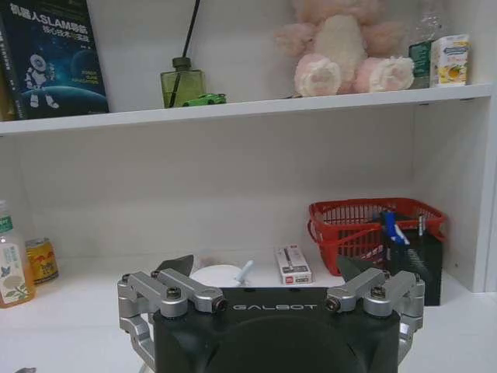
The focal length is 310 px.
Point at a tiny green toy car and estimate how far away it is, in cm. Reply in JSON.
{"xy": [203, 98], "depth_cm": 52.7}
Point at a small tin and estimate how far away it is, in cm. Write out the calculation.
Pixel: (43, 260)
Endpoints: (37, 240), (47, 280)
Size in pixels = √((47 − 37)² + (280 − 240)²) = 41 px
Physical size ≈ 9.3 cm
Distance from the camera = focal length × physical size ÷ size in pixels = 310 × 9.3 ÷ 41 = 70.3 cm
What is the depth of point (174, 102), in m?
0.677
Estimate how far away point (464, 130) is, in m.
0.520
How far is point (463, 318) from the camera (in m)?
0.464
